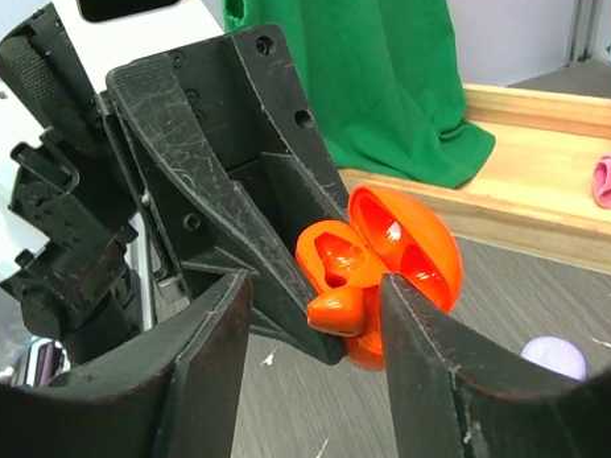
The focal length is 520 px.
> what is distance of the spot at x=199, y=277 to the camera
20.1 centimeters.
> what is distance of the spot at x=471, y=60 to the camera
78.5 centimeters.
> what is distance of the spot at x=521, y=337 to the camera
44.5 centimeters.
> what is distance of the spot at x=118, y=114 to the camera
18.1 centimeters.
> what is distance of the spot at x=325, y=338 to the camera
15.4 centimeters.
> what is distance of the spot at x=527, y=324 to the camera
45.4 centimeters.
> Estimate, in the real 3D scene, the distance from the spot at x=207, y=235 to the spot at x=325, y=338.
7.1 centimeters.
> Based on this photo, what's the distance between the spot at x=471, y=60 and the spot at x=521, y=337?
49.6 centimeters.
